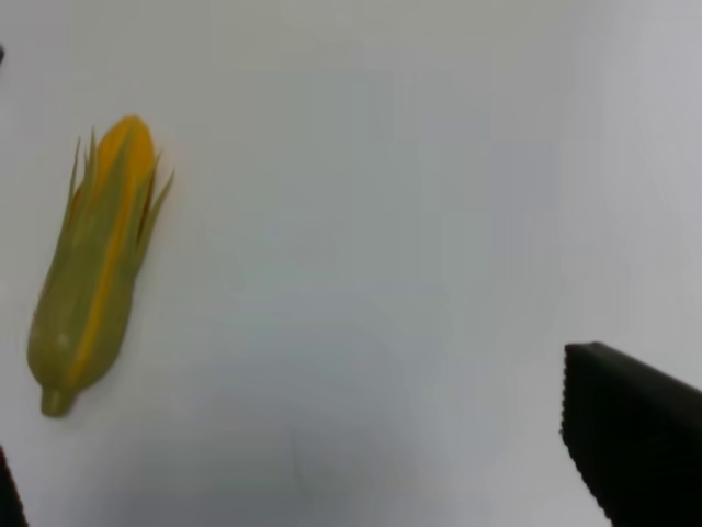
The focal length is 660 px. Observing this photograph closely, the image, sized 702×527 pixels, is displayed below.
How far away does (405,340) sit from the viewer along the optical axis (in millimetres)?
330

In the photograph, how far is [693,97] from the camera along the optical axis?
1.171 ft

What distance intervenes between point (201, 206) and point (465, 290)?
0.147 m

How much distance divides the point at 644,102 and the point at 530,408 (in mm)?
176

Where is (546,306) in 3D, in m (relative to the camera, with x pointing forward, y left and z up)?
(0.322, -0.096, -0.019)

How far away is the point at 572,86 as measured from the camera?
357mm

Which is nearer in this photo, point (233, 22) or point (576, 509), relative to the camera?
point (576, 509)

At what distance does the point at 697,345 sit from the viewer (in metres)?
0.301

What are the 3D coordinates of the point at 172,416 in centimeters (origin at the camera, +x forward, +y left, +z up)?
(33.1, 8.8, -7.4)

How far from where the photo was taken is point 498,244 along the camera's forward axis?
0.339 m

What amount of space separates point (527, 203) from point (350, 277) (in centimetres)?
9.9

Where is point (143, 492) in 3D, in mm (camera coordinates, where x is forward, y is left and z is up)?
(314, 97, -106)

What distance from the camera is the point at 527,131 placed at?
0.350 m

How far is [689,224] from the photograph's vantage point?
0.328 metres

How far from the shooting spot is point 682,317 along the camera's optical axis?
30.7 cm

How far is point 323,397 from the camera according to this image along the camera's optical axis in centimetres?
32.4

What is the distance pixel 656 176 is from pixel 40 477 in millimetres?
340

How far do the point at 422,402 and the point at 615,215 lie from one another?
136 millimetres

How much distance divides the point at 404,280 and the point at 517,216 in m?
0.067
